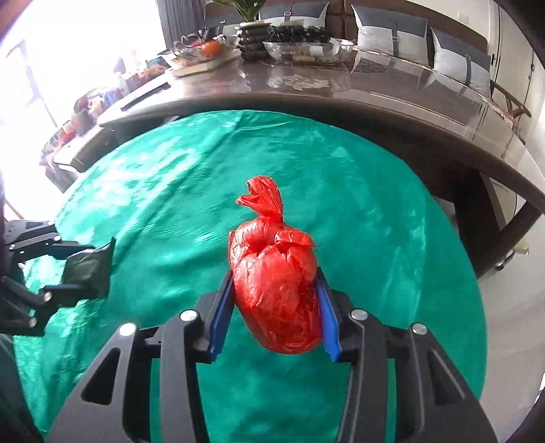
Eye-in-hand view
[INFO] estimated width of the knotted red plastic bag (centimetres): 4.6
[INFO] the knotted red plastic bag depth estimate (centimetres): 10.3
